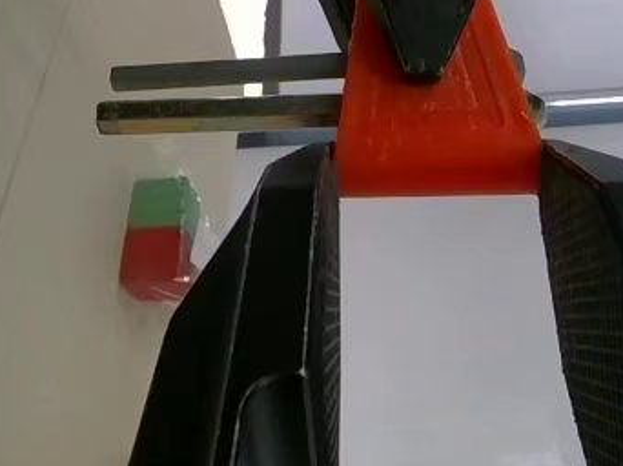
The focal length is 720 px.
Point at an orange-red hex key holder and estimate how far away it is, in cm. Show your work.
Pixel: (439, 104)
Opposite edges: (342, 93), (524, 91)
Size in the image = √((524 - 342)² + (93 - 91)²) = 182 px
Actual size ≈ 2.6 cm
Distance = focal length · actual size / size in the image = 720 · 2.6 / 182 = 10.3 cm
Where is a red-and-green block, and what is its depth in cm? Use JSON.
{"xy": [157, 237], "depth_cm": 45.1}
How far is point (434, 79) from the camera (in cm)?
10.4
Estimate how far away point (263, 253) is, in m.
0.071
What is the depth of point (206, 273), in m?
0.071
